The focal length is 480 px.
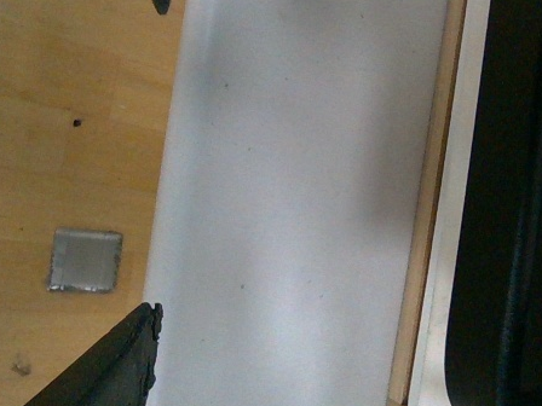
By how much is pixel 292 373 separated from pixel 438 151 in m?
0.162

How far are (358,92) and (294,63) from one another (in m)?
0.047

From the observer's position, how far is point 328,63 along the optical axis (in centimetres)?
27.2

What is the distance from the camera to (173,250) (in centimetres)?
23.3

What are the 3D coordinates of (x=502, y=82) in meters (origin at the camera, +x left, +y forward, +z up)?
(-0.047, 0.095, 0.025)

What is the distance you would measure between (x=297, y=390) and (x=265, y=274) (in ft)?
0.236

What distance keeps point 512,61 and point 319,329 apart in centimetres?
21.1

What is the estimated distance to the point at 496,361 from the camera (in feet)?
0.300

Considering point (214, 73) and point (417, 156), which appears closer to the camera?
point (214, 73)

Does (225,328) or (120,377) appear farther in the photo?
(225,328)

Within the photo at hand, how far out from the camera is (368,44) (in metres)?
0.285

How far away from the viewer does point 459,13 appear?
29.5cm

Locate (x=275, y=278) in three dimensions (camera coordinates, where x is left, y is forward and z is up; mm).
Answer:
(-3, 261, -41)

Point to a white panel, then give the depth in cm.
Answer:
[286,206], 26.2 cm

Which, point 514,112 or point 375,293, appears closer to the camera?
point 514,112

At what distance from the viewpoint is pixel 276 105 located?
0.256m

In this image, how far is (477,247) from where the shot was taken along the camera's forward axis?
0.095 metres

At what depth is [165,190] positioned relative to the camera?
23.2 cm
